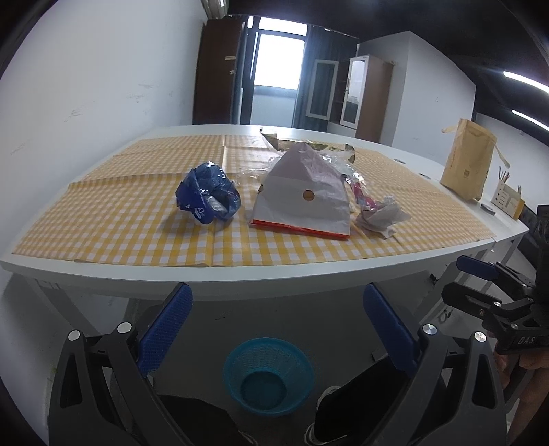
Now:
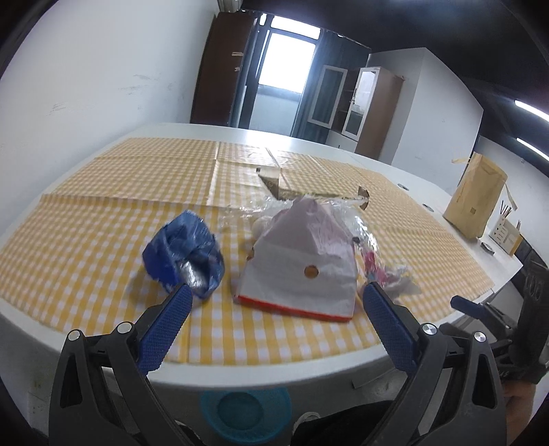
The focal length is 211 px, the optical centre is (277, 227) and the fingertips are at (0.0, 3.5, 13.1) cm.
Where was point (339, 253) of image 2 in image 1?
[330, 182]
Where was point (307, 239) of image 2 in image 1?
[302, 170]
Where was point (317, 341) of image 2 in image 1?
[321, 251]
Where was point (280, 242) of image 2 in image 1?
[281, 175]
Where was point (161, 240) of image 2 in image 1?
[191, 177]
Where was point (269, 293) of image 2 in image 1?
[277, 216]
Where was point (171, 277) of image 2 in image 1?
[200, 203]
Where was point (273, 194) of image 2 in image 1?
[273, 146]
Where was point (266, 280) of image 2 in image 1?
[274, 206]
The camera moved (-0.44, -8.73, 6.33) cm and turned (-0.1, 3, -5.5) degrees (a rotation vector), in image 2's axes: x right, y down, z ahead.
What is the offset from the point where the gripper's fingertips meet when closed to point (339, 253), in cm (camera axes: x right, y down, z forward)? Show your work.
Same point in image 1: (330, 182)
Lens distortion: small
With the camera's turn undone = (330, 182) rotated by (0.1, -3, 5.5) degrees = (322, 187)
Disparity in y = 187 - 253 = -66 px
Pixels from centre = 187 - 227 = -40 px
Depth = (focal length * move down - pixels from centre * move ahead) / disparity = (211 * (-8.73) - (-40) * 6.33) / (-66) = (-1842.03 - (-253.2)) / (-66) = -1588.83 / (-66) = 24.1 cm
Right of the camera: about 7.4 cm
Down from the camera: about 3.1 cm
Offset = (right, down, depth) - fingertips = (7.4, 3.1, 24.1) - (0.0, 3.5, 13.1) = (7.4, -0.4, 11.0) cm
Would closing now pinch that exact spot? no
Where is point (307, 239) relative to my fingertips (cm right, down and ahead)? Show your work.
Same point in image 1: (302, 170)
Lens distortion: small
With the camera's turn undone = (302, 170) rotated by (0.1, -3, 5.5) degrees = (296, 172)
Disparity in y = 172 - 239 = -67 px
Pixels from centre = 172 - 227 = -55 px
Depth = (focal length * move down - pixels from centre * move ahead) / disparity = (211 * (-8.73) - (-55) * 6.33) / (-67) = (-1842.03 - (-348.15)) / (-67) = -1493.88 / (-67) = 22.3 cm
Right of the camera = (x - centre x) * depth / focal length = (307 - 277) * 22.3 / 211 = 3.2 cm
Down from the camera = (y - centre y) * depth / focal length = (239 - 227) * 22.3 / 211 = 1.3 cm
Offset = (right, down, depth) - fingertips = (3.2, 1.3, 22.3) - (0.0, 3.5, 13.1) = (3.2, -2.2, 9.2) cm
Would closing now pinch that exact spot? no
